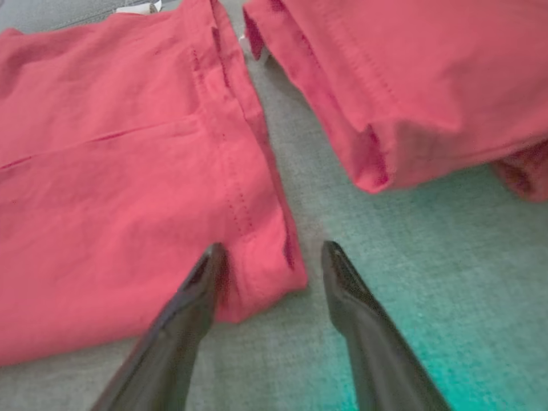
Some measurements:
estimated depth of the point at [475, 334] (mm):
82
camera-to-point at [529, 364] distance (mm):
76
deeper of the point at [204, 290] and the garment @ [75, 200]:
garment @ [75, 200]
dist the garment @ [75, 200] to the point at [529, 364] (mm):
169
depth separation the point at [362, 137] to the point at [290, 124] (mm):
52
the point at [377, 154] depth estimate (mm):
83
